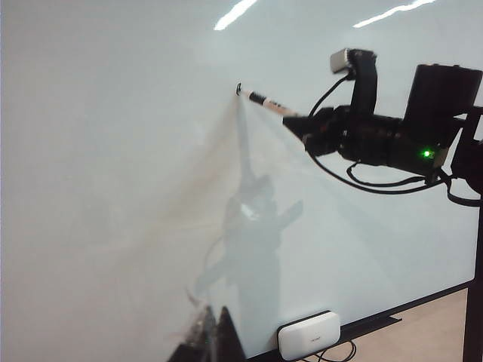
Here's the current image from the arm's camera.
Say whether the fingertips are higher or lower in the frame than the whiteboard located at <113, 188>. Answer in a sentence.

The fingertips are lower in the frame.

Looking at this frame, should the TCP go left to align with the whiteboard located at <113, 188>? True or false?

true

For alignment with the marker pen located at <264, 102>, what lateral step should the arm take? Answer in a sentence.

The lateral move that lines the hand up with the marker pen located at <264, 102> is 3.0 centimeters right.

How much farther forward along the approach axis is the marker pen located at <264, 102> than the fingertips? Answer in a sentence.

Depth-wise, along the approach, the marker pen located at <264, 102> lies in front of the fingers by 44.0 centimeters.

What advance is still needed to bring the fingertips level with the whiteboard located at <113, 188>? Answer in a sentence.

Along the tool axis, the whiteboard located at <113, 188> sits beyond the tool tip by 35.5 centimeters.

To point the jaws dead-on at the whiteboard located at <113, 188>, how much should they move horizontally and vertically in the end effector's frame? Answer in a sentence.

The alignment correction needed for the whiteboard located at <113, 188> in the gripper frame is 18.5 centimeters left and 16.5 centimeters down.

